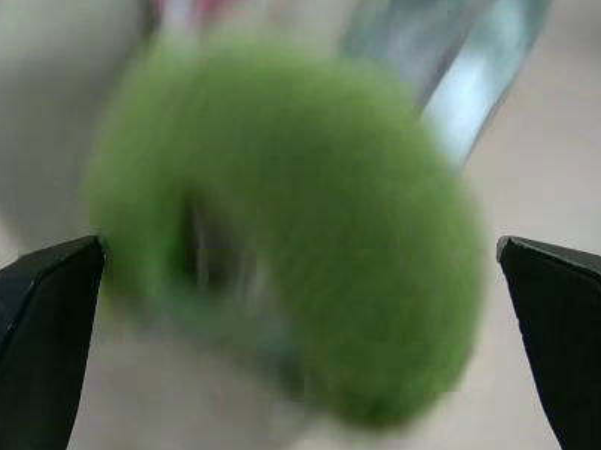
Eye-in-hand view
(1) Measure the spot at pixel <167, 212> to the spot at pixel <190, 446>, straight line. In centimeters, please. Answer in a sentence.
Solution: Measured in 3D, the distance from the spot at pixel <167, 212> to the spot at pixel <190, 446> is 13.3 cm.
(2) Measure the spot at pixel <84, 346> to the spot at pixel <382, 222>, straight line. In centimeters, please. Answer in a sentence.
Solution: Measured in 3D, the distance from the spot at pixel <84, 346> to the spot at pixel <382, 222> is 5.0 cm.
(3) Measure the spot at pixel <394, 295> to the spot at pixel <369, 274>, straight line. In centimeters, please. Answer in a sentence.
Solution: Measured in 3D, the distance from the spot at pixel <394, 295> to the spot at pixel <369, 274> is 0.5 cm.
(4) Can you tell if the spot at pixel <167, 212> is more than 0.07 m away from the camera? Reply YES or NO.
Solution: YES
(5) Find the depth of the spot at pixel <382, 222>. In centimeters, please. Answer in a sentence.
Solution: The z-distance from the camera to the spot at pixel <382, 222> is 8.0 cm.
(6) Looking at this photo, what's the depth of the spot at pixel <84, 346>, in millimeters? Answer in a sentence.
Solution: Measured from the camera, the spot at pixel <84, 346> is 90 mm away.
